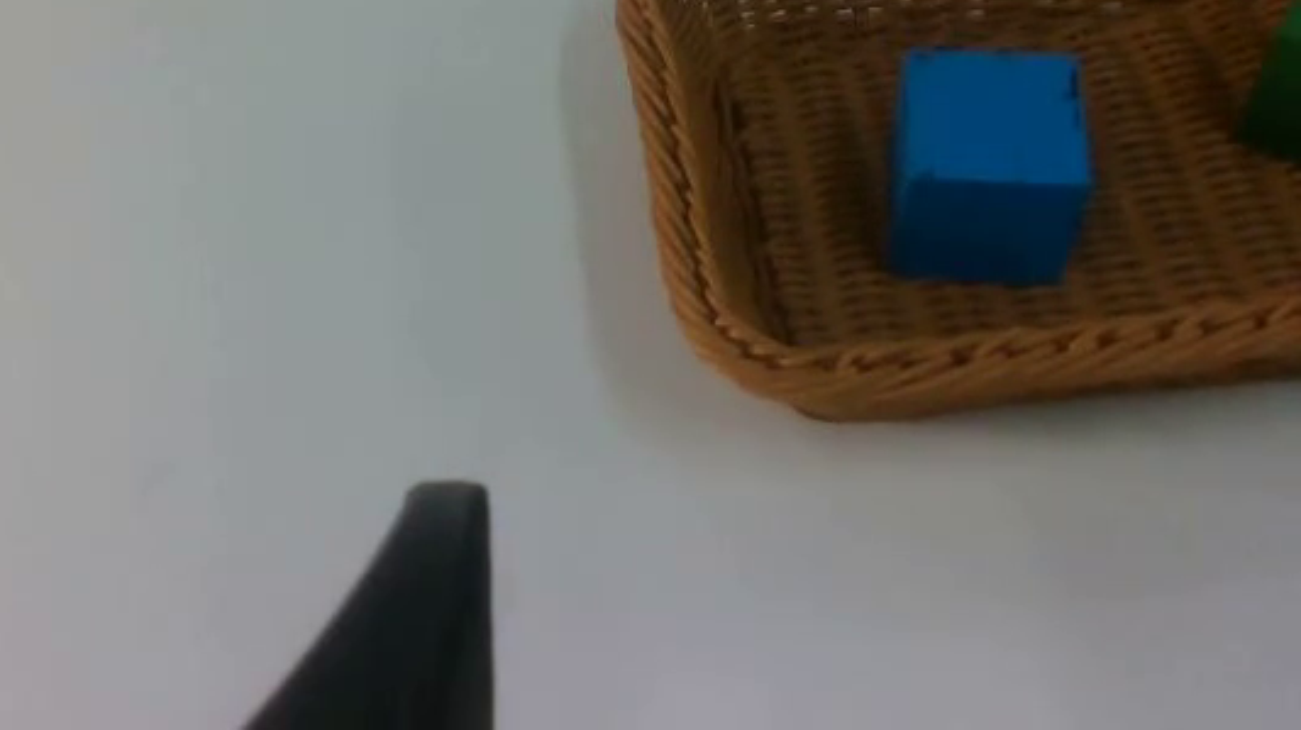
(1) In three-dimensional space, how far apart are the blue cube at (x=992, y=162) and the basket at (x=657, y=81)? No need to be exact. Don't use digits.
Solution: Ninety-eight millimetres
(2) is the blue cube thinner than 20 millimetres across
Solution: No
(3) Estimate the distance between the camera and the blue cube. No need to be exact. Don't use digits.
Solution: Four hundred twenty-one millimetres
